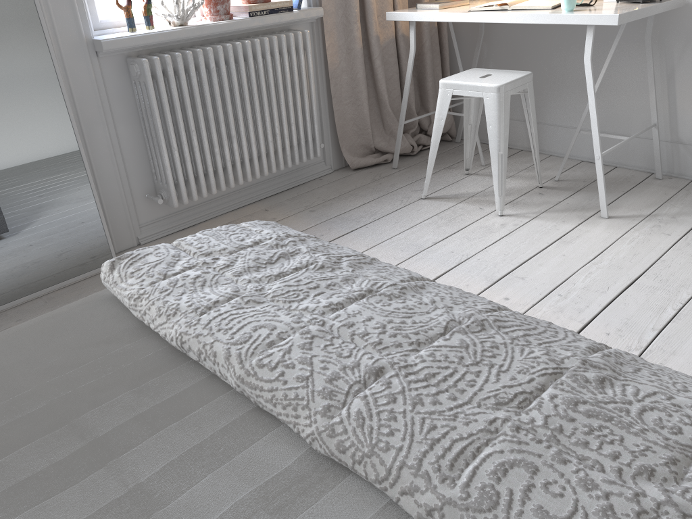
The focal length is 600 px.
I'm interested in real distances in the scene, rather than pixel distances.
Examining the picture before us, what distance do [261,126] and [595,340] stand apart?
65.8 inches

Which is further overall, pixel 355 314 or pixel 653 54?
pixel 653 54

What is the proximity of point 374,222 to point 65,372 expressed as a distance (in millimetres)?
1842

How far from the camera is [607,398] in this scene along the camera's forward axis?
608 millimetres

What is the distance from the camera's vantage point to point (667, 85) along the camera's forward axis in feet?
8.80

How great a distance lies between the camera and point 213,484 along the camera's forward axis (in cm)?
61

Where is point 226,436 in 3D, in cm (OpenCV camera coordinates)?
(-13, 20, 67)

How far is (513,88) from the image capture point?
2.44 metres

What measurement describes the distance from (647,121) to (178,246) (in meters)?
2.51

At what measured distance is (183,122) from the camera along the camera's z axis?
241cm

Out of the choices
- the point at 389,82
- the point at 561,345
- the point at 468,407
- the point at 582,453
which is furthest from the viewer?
the point at 389,82

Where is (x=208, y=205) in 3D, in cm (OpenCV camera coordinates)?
(-63, -24, 274)

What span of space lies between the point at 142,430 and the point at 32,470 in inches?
4.7

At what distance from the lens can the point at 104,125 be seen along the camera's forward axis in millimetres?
2288

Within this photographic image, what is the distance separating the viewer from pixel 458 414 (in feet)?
1.96

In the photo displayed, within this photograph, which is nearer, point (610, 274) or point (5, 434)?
point (5, 434)

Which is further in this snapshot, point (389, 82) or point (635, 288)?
point (389, 82)

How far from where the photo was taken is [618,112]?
9.44 ft

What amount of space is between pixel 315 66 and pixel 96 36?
1069 millimetres

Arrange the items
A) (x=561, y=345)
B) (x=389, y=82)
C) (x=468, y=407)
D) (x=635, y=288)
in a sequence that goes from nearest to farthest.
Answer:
(x=468, y=407) < (x=561, y=345) < (x=635, y=288) < (x=389, y=82)

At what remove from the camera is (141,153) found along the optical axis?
245 centimetres

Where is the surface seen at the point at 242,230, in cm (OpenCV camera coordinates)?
(-19, -5, 111)

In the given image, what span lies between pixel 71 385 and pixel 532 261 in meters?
1.71
